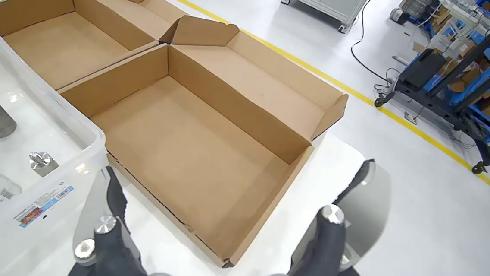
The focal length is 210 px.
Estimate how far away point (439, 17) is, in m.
2.898
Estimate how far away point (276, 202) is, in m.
0.255
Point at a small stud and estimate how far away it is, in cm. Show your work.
Location: (44, 163)
Endpoints: (33, 169), (49, 155)
Span in pixels = √((49 - 33)² + (169 - 155)²) = 21 px
True span ≈ 2.5 cm
Depth = focal length × true span / span in pixels = 210 × 2.5 / 21 = 25.0 cm
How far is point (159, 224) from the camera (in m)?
0.276
